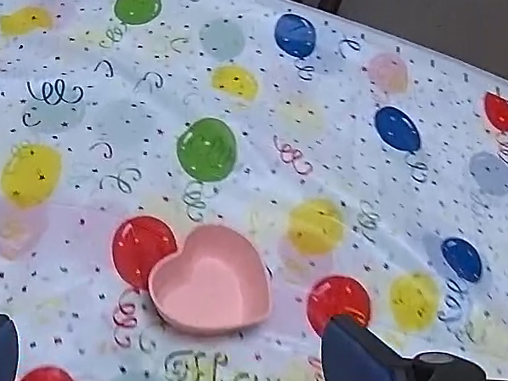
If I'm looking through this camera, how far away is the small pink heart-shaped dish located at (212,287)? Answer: 14 inches
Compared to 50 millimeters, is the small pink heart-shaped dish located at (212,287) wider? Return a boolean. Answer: True
